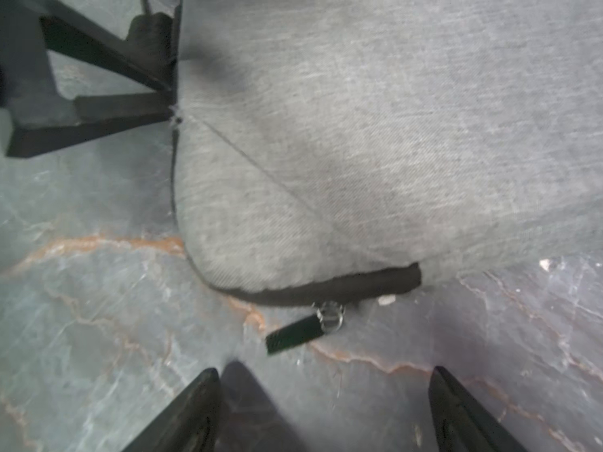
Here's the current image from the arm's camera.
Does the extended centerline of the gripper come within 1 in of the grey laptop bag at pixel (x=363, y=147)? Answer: no
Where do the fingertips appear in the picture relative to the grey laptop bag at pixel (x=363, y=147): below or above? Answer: The fingertips appear below the grey laptop bag at pixel (x=363, y=147) in the picture.
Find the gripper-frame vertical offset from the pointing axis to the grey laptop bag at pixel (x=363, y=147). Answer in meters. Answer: You'd move 0.072 m up.
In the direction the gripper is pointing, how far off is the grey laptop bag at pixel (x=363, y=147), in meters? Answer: About 0.038 m, forward only.
